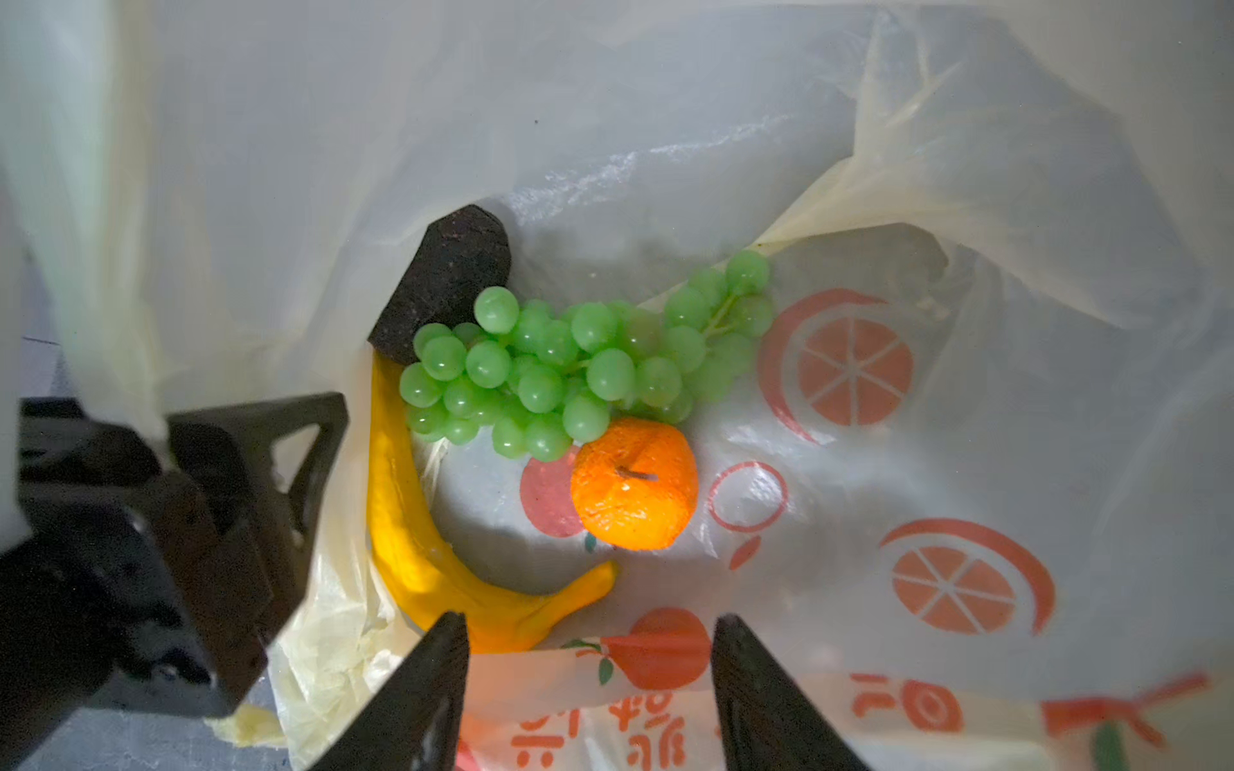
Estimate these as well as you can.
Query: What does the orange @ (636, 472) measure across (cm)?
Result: 5.3
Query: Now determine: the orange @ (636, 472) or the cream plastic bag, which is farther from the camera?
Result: cream plastic bag
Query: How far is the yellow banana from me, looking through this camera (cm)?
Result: 20.4
